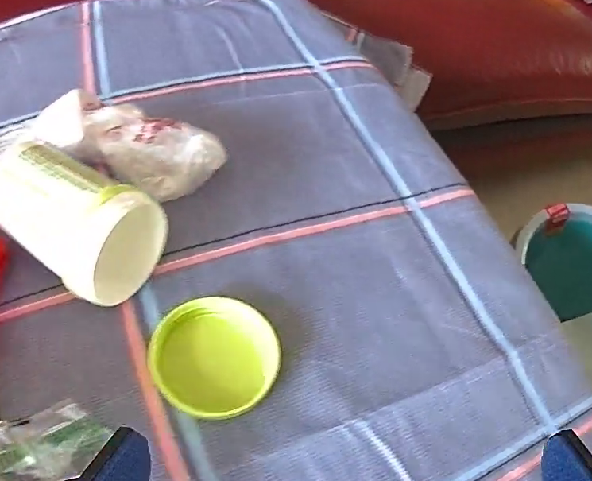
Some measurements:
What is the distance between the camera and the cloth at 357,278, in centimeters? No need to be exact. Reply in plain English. The cloth at 357,278 has a depth from the camera of 25 centimeters.
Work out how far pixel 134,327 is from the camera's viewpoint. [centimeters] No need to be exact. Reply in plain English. In camera coordinates, pixel 134,327 has a depth of 22 centimeters.
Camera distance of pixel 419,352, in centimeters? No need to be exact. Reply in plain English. The depth at pixel 419,352 is 23 centimeters.
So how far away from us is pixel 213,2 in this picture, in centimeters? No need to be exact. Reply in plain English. The camera sees pixel 213,2 at a depth of 44 centimeters.
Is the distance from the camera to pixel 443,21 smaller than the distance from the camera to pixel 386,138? no
